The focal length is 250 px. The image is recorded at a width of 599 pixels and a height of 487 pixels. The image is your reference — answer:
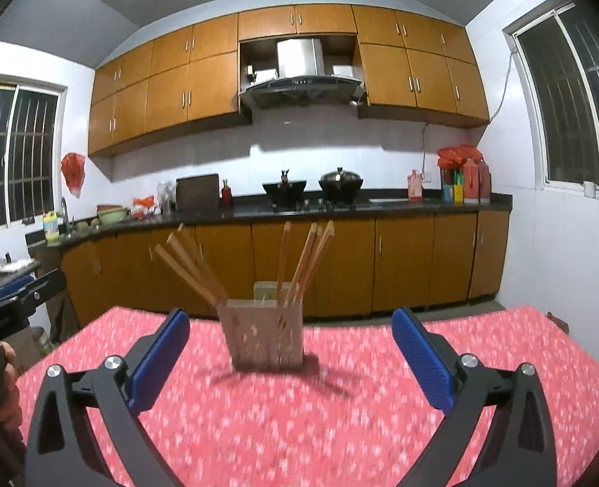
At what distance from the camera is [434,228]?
1452mm

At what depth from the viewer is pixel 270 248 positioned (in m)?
1.521

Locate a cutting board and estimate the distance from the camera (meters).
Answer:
[196, 191], 1.970 meters

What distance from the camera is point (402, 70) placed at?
1387 mm

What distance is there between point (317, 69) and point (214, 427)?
1987mm

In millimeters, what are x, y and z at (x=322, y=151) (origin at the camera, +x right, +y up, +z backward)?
(195, 750, -1915)

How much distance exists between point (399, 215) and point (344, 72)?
1365mm

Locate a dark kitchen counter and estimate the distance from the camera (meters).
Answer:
[346,213], 1.457 meters

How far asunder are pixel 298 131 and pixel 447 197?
1362 mm

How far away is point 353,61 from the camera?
5.323 feet

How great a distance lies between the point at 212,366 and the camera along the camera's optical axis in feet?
1.297

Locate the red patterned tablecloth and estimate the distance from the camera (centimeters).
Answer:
(292, 421), 27.9 centimeters

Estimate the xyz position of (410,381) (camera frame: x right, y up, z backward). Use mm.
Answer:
(187, -229, -331)

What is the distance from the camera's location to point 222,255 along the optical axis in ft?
5.060

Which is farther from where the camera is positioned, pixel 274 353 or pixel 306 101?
pixel 306 101

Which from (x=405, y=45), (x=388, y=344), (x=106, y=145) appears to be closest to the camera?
(x=388, y=344)

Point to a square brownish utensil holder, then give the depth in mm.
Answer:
(265, 333), 365 mm

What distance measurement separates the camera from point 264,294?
1.343 ft

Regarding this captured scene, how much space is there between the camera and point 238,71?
143.4 cm

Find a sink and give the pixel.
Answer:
(66, 221)

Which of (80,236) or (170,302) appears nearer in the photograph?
(80,236)

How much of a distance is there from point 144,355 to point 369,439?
1.024 ft
